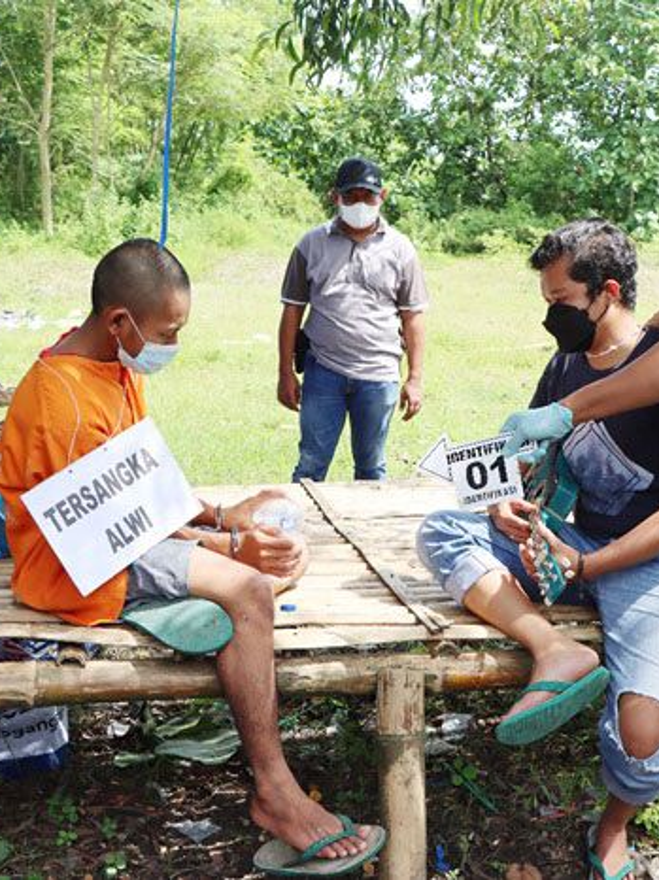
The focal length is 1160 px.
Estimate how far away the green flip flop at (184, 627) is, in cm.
310.5
